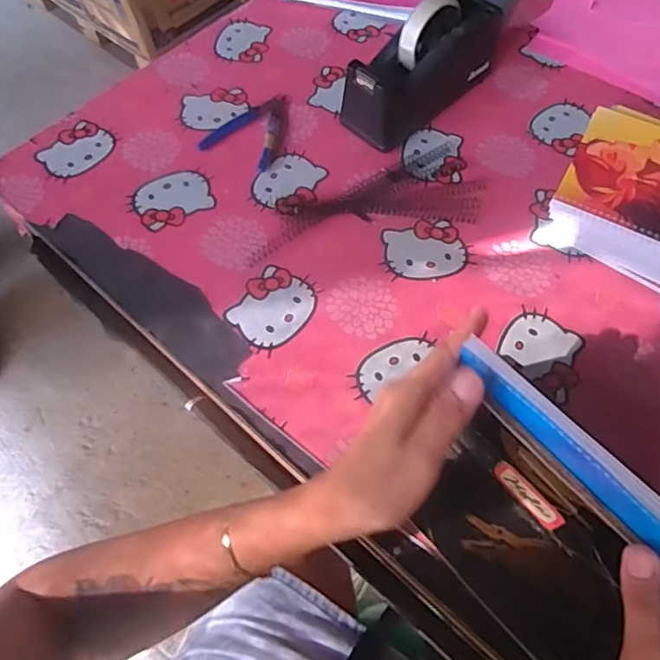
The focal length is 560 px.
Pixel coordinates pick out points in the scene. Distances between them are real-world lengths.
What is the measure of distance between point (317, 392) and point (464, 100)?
40.9cm

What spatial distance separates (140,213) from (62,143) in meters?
0.160

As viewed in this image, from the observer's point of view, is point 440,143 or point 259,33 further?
point 259,33

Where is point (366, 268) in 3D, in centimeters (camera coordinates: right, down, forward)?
(3.8, -6.4, 55.7)

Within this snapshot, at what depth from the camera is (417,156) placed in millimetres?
614

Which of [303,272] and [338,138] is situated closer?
[303,272]

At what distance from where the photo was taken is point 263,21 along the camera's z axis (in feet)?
2.430

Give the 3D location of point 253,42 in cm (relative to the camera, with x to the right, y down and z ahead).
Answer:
(-10.3, -39.2, 72.5)

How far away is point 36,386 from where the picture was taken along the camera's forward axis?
1.534 meters

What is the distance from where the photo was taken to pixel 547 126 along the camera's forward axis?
62.9cm

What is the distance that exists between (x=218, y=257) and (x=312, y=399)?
180 millimetres

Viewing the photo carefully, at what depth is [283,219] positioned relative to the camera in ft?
1.914

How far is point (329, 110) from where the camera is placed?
65.9 centimetres

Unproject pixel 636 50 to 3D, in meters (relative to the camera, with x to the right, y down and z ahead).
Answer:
(0.413, -0.375, 0.677)

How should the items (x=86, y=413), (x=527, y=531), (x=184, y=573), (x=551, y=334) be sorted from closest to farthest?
(x=184, y=573), (x=527, y=531), (x=551, y=334), (x=86, y=413)

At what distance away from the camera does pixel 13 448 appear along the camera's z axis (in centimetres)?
147.9

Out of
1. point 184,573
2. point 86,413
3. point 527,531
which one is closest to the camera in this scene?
point 184,573

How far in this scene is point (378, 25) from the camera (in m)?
0.722

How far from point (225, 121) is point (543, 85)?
0.402 metres

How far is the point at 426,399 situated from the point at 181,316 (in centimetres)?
29.2

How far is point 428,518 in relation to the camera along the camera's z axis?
1.491ft

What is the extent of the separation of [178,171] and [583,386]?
47.9 cm

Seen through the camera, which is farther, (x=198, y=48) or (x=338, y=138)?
(x=198, y=48)
